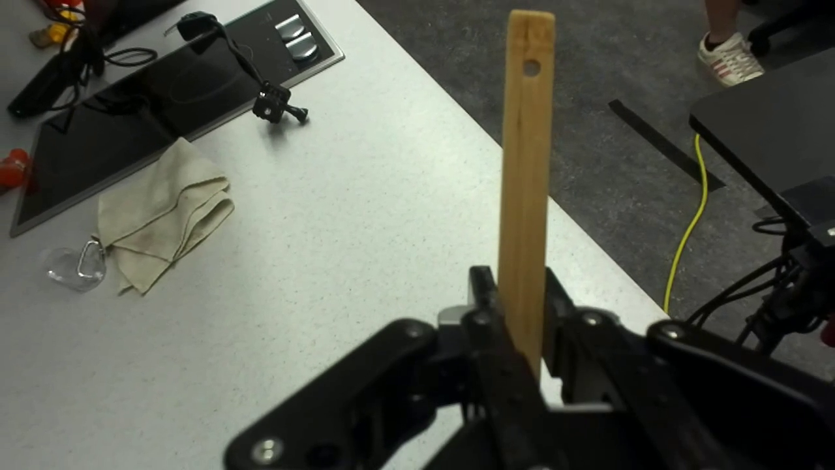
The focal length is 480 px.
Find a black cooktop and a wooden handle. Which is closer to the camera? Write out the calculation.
Black cooktop: at (192, 90), depth ~ 73.1 cm
Wooden handle: at (529, 62), depth ~ 14.2 cm
Compare the depths: 14.2 < 73.1
Closer to the camera: wooden handle
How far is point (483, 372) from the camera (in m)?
0.098
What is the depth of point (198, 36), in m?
0.852
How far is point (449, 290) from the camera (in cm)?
38.4
